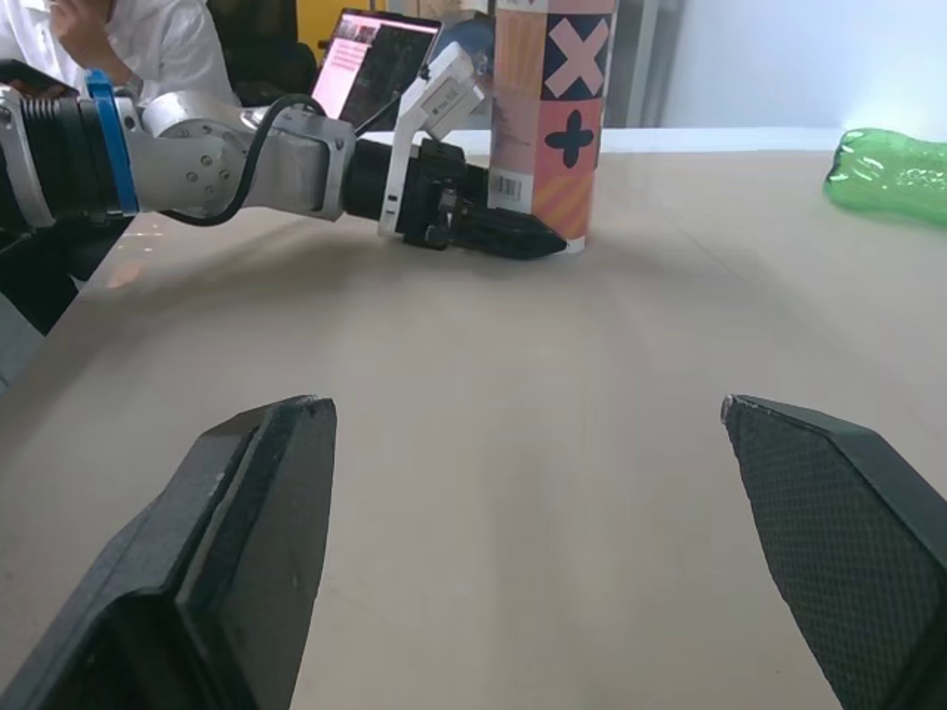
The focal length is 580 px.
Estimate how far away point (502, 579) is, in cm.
17.7
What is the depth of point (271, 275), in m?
0.339
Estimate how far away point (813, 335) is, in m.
0.306
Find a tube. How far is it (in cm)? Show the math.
Pixel: (545, 111)
Edges: (492, 119), (601, 126)
Apparent size = √((601 - 492)² + (126 - 119)²) = 109 px
Actual size ≈ 6.6 cm
Depth = focal length × actual size / apparent size = 580 × 6.6 / 109 = 35.1 cm
